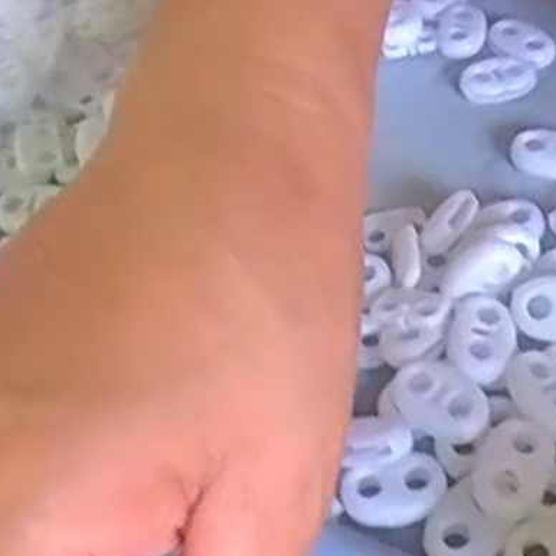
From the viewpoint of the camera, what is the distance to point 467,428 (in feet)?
0.711

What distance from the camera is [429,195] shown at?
272mm

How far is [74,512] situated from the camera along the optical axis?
0.148 meters

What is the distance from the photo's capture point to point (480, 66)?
29.1 centimetres

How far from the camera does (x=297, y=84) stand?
0.182 m

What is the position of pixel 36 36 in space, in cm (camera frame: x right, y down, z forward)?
(-7.1, -7.2, 30.1)

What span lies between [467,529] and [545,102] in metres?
0.132

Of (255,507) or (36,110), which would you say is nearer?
(255,507)

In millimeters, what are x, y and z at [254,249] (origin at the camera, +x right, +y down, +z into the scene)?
(-4, -5, 165)

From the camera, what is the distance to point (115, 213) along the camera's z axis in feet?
0.543

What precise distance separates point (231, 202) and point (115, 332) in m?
0.028

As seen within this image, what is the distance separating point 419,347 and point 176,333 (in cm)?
8.8

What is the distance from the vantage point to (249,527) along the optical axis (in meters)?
0.167

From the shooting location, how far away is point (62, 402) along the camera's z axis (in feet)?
0.492

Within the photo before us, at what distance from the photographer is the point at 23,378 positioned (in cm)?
15.3

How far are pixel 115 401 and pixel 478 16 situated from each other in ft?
0.663

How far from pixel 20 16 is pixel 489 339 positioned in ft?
0.570

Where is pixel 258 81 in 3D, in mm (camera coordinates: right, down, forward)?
(-4, -36, 183)
